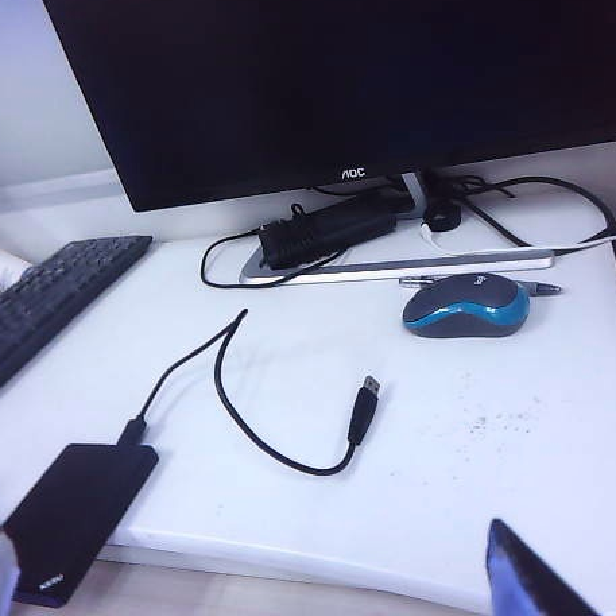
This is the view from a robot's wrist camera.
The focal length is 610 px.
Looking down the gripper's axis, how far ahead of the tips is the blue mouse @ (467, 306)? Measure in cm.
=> 32.5
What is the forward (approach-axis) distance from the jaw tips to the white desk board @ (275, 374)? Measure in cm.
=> 32.8
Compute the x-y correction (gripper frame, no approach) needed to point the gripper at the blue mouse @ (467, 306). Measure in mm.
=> 120 right, then 168 down
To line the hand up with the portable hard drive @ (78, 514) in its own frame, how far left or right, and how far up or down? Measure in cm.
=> 14.5 left, then 25.0 down
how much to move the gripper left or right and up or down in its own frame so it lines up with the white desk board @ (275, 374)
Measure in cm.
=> 2.6 left, then 23.8 down
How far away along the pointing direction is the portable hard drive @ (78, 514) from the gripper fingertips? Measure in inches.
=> 7.8
